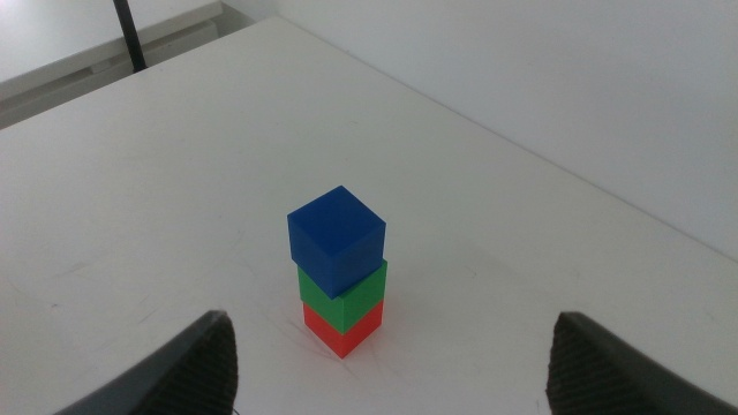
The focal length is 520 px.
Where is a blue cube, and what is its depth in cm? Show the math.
Pixel: (337, 229)
Opposite edges: (311, 201), (363, 277)
Size in the image = √((363 − 311)² + (277 − 201)²) = 92 px
True size ≈ 7.0 cm
Depth = focal length × true size ÷ size in the image = 520 × 7.0 ÷ 92 = 39.6 cm
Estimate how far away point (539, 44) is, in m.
0.57
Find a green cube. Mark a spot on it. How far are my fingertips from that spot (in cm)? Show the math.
Where the fingertips would meet: at (397, 346), depth ≈ 11.9 cm
Green cube: at (341, 310), depth ≈ 40.0 cm
Forward = object depth − fingertip depth = 40.0 − 11.9 = 28.1 cm
Right of the fingertips ≈ -2.7 cm
Down from the fingertips ≈ 4.8 cm
Straight-line distance = √(forward² + right² + down²) = √(28.1² + (-2.7)² + 4.8²) = 28.6 cm
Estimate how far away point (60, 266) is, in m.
0.51
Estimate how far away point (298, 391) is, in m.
0.44
